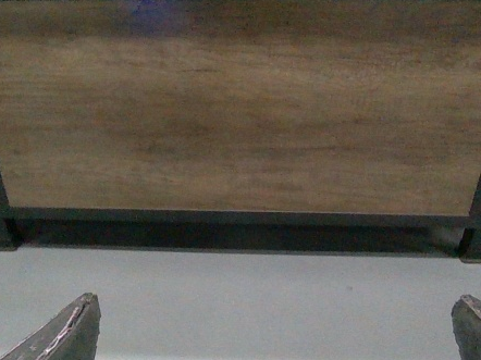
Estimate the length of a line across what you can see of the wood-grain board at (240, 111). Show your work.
True span ≈ 40.0 cm
Opposite edges: (240, 210), (241, 0)
Apparent span = √((241 − 240)² + (210 − 0)²) = 210 px
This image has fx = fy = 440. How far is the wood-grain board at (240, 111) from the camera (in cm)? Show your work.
Depth = focal length × true span / apparent span = 440 × 40.0 / 210 = 83.8 cm
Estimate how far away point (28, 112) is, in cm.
82.3
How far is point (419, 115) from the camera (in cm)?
79.3
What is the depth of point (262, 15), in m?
0.717
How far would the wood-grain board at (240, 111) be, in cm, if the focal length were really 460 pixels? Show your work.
Depth = focal length × true span / apparent span = 460 × 40.0 / 210 = 87.6 cm
